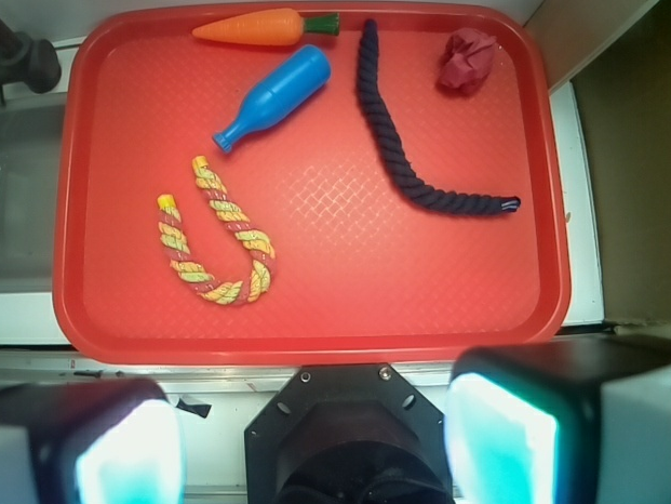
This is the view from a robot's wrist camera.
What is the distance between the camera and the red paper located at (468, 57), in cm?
28.1 cm.
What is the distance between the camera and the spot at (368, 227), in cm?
27.5 cm.
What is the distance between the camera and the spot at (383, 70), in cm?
29.0 cm.
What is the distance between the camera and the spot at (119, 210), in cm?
26.3 cm.
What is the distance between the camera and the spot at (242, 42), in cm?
27.8 cm.
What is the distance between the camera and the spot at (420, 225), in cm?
27.9 cm.
